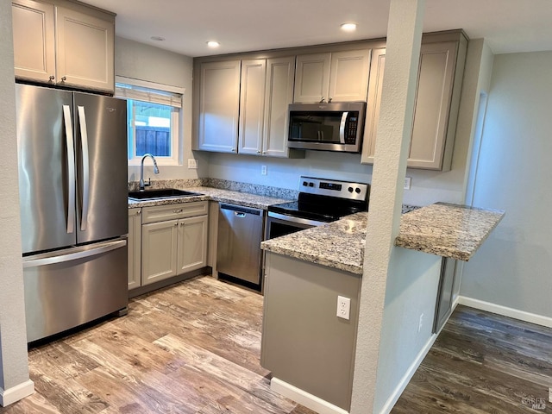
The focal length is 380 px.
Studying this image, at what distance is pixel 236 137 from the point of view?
4.10m

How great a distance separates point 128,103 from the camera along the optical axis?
12.6 ft

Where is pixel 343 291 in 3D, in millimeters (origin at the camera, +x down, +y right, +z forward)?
(423, 337, 1878)

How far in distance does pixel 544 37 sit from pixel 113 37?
330cm

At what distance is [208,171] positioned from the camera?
15.6ft

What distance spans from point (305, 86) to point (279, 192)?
1.18 metres

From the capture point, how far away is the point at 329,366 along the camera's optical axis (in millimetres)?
1982

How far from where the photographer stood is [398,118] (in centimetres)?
158

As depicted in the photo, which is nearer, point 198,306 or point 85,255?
point 85,255

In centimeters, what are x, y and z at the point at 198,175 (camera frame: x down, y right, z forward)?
(-39, -95, 464)

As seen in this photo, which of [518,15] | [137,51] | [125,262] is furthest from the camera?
[137,51]

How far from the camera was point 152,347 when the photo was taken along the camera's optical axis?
8.76ft

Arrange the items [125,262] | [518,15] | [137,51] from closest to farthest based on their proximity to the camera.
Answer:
[518,15], [125,262], [137,51]

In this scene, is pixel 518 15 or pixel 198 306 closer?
pixel 518 15

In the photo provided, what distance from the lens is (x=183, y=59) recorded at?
4207 millimetres

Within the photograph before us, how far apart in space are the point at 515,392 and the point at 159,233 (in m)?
3.00

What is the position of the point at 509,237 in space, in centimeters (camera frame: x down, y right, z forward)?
(28, 215, 348)

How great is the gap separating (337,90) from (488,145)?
150 cm

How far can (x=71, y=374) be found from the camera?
91.0 inches

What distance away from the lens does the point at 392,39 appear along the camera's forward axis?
1544mm

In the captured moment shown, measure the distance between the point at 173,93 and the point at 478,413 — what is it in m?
3.94

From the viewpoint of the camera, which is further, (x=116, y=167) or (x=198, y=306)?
(x=198, y=306)

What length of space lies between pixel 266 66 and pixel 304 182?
4.01ft
